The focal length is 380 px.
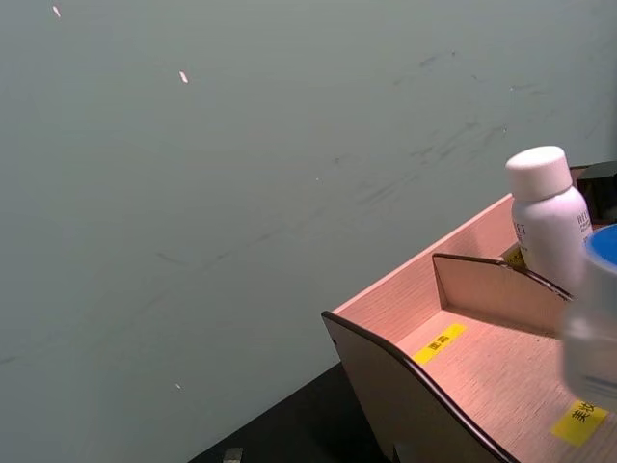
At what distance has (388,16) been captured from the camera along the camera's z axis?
42.7 centimetres

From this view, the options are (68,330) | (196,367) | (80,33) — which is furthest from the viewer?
(196,367)

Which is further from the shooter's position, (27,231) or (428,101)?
(428,101)

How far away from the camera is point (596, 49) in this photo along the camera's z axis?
21.14 inches

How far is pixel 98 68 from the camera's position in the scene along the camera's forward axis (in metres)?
0.342

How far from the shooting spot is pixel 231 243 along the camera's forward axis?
406 millimetres

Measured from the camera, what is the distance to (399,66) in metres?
0.440

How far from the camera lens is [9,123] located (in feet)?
1.069

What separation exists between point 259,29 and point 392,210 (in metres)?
0.250

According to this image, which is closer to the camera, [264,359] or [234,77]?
[234,77]

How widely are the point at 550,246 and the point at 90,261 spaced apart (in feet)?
1.339

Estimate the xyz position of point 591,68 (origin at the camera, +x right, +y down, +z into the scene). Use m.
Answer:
(0.404, -0.225, 0.540)

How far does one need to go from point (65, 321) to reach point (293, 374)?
0.817ft

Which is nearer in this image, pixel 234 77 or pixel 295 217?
pixel 234 77

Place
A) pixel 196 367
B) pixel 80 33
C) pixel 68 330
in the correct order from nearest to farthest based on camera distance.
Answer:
pixel 80 33
pixel 68 330
pixel 196 367

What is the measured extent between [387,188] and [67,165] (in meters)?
0.335

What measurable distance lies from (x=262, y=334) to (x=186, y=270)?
0.373ft

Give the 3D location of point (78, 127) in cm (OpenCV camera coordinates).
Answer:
(-21.1, -8.9, 34.3)

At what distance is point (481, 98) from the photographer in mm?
485

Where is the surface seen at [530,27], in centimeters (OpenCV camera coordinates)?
(29.0, -26.0, 49.4)

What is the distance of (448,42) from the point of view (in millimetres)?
457

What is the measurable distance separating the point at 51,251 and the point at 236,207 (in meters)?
0.176

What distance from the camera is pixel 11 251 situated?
1.116 feet
